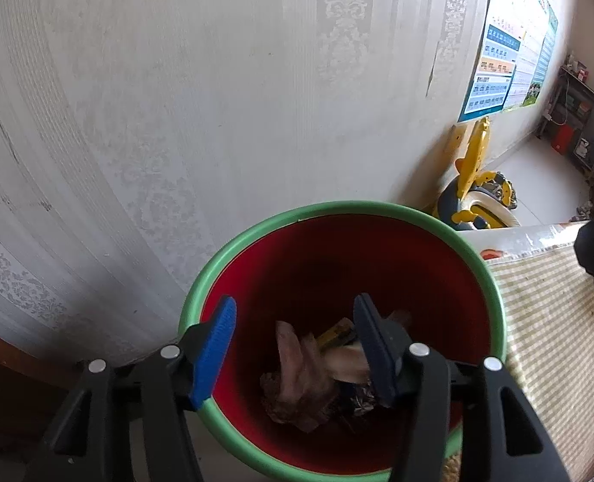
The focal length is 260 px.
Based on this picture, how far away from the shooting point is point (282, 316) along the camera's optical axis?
1.074ft

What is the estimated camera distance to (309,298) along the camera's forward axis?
12.84 inches

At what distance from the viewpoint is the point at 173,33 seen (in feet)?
0.502

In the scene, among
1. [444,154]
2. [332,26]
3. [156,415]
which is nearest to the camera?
[156,415]

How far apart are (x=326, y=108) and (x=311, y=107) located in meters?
0.025

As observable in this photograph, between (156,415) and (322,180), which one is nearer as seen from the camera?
(156,415)

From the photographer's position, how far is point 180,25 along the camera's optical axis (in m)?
0.150

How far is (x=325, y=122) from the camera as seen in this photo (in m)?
0.327

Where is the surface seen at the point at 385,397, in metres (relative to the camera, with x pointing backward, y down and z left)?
(-0.067, 0.048, -0.027)

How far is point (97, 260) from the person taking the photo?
0.269 m

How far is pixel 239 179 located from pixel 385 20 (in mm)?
290

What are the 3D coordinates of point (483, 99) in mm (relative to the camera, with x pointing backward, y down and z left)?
(-519, -390, -520)

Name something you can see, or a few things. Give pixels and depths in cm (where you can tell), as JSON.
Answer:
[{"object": "wallpaper", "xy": [213, 93], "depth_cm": 22.0}, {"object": "bin", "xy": [341, 341]}]

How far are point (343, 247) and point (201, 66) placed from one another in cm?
23.3

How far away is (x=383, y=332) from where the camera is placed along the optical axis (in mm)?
87

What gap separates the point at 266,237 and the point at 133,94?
185 mm

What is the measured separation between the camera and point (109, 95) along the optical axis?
16.0 centimetres
